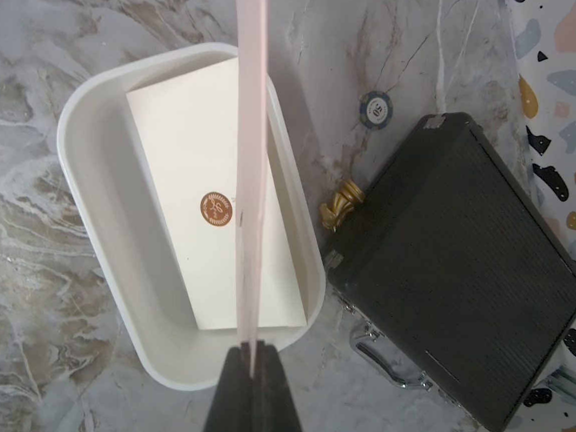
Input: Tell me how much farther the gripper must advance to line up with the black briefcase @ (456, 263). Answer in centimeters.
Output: 20.4cm
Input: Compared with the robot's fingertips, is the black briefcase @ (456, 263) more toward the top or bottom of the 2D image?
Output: top
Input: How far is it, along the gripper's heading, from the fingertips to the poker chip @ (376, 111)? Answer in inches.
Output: 11.5in
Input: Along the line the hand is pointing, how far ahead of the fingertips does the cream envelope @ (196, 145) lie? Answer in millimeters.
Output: 198mm
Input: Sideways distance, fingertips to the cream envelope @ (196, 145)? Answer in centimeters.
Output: left 5.0cm
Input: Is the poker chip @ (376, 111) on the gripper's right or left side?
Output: right
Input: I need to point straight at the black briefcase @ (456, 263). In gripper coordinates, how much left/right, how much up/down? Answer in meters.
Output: right 0.202m and down 0.140m
